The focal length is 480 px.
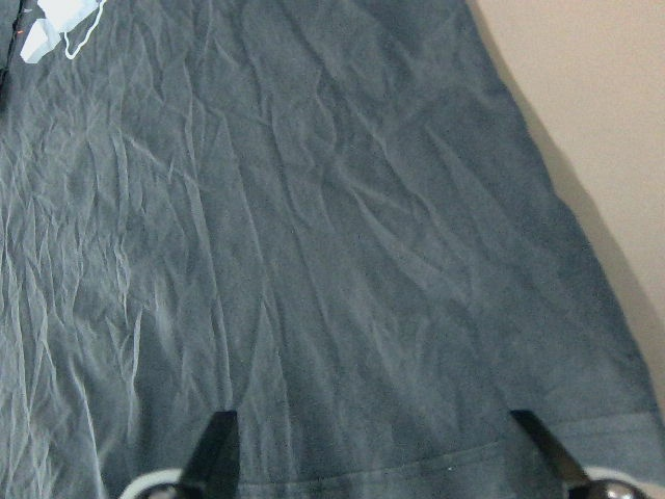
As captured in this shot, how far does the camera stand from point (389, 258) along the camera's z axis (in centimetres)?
24.3

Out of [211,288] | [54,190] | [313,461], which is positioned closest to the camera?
[313,461]

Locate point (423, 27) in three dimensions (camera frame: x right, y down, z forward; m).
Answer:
(0.046, -0.113, 0.247)

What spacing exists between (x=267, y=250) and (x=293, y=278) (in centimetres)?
2.5

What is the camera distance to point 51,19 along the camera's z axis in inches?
16.63

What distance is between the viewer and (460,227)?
224 mm

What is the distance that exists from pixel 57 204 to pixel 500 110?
0.347 m

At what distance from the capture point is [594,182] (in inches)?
7.95

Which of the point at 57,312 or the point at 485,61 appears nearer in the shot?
the point at 485,61

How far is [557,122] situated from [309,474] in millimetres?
213

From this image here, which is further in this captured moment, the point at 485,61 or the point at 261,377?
the point at 261,377

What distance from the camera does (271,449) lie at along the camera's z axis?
0.879ft

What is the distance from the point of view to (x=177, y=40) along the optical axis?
34.3 centimetres

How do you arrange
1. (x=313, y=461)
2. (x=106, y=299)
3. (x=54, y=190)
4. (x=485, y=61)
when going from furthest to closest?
1. (x=54, y=190)
2. (x=106, y=299)
3. (x=313, y=461)
4. (x=485, y=61)

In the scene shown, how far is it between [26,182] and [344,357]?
33.8 centimetres

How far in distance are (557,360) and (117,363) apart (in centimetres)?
28.0

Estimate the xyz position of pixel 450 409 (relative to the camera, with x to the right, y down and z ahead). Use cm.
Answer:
(5.4, 7.5, 22.2)

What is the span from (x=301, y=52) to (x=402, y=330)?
0.561ft

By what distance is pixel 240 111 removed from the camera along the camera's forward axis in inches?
11.94

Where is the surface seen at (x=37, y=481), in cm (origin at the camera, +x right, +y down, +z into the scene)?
(-22.2, 17.6, 35.9)

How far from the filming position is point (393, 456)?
234 mm

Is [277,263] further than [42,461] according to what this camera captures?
No

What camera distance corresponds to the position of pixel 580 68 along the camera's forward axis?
0.688ft
